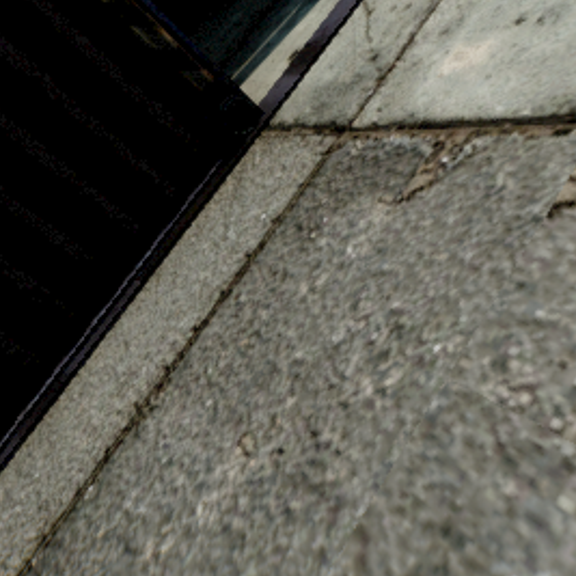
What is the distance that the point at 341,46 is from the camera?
6.32 meters

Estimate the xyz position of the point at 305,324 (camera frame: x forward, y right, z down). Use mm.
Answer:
(4015, 93, 177)

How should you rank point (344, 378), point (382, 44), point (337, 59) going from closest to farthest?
1. point (344, 378)
2. point (382, 44)
3. point (337, 59)

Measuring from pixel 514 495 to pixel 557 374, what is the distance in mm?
494

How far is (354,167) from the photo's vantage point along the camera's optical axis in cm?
471

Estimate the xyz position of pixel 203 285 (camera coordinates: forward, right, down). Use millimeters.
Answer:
(5297, -647, -54)

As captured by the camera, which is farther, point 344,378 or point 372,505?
point 344,378

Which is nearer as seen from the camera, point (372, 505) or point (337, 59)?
point (372, 505)

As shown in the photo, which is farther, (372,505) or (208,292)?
(208,292)

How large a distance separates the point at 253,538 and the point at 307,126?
11.5 feet

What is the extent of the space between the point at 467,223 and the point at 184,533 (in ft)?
6.95

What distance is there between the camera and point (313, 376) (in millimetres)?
3681

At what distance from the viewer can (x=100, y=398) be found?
17.8 feet

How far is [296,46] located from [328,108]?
2077 millimetres

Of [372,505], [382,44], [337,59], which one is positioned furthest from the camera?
[337,59]

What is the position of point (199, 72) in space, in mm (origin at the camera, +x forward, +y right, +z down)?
(6292, -842, -2073)

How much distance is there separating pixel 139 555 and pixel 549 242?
8.60 ft

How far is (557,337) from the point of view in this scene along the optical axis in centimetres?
287

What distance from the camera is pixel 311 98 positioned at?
19.9ft

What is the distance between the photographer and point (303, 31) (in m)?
7.51

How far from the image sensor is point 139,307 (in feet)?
19.6

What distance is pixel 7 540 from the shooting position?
508 centimetres

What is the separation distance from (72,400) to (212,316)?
167 cm
